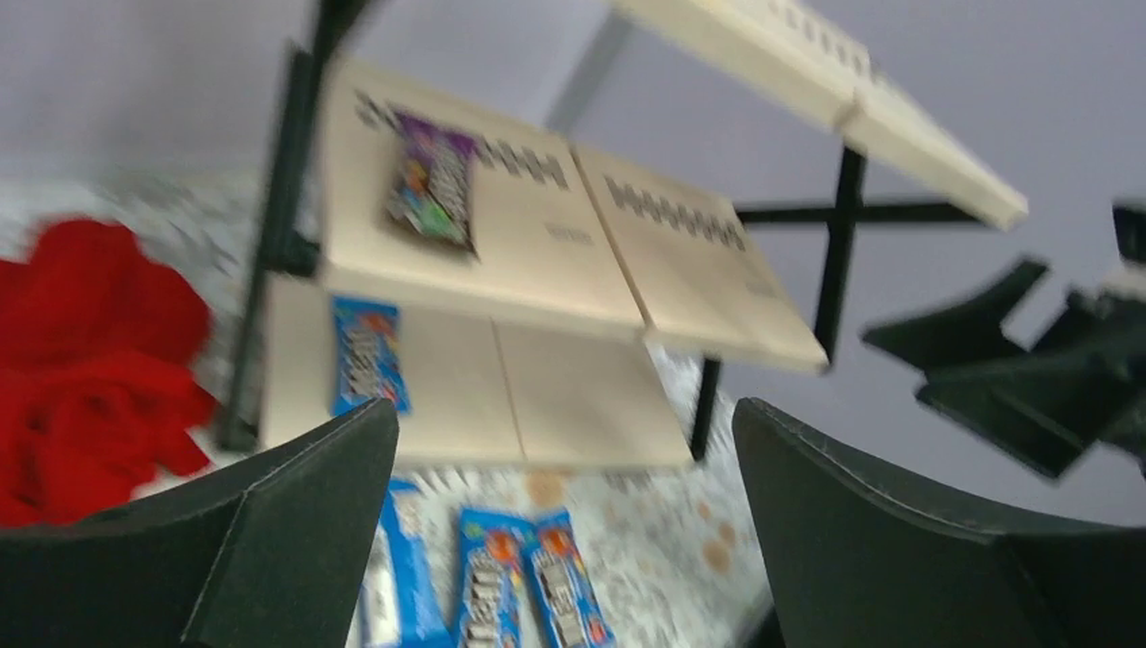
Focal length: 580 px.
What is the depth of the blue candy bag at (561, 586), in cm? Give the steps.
Real size ≈ 4.9 cm
Endpoints: (535, 596), (587, 577)
Size in pixels = √((587 − 535)² + (596 − 577)²) = 55 px
Depth = focal length × real size / size in pixels = 580 × 4.9 / 55 = 51.7 cm
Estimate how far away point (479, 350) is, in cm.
62.4
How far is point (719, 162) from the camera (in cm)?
85.5
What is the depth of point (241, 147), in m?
0.64
